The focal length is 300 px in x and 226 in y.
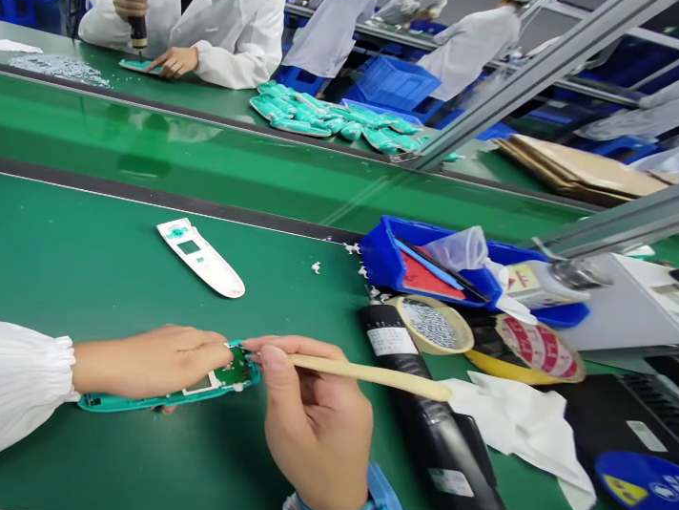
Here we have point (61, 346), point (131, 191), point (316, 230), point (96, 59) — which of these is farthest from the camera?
point (96, 59)

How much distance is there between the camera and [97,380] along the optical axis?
135mm

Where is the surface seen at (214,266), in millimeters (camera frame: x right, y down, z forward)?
(-115, 18, 305)

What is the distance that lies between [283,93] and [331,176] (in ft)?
0.99

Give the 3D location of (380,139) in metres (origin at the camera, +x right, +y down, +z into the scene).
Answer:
(0.085, -0.341, 0.802)

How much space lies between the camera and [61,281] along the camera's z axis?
199 millimetres

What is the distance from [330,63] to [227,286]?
3.29 m

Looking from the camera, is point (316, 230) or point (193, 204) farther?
point (316, 230)

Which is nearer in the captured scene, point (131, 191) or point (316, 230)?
point (131, 191)

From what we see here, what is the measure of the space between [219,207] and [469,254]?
0.28 meters

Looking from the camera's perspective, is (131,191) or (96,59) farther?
(96,59)

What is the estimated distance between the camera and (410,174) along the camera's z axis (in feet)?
2.81

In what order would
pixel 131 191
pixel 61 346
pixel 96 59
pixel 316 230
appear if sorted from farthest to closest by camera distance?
pixel 96 59, pixel 316 230, pixel 131 191, pixel 61 346

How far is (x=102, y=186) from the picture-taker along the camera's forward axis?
0.28 meters

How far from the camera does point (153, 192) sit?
326 millimetres

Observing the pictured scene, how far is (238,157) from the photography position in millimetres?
670

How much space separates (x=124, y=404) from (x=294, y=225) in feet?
1.08

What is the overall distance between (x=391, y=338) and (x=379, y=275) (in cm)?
10.6

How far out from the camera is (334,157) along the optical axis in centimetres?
78.1

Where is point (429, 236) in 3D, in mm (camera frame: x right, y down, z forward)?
(99, -33, 491)

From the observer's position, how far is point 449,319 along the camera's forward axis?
45.7cm

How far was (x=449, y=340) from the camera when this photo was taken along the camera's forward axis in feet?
1.43

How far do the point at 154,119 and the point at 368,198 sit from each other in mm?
712
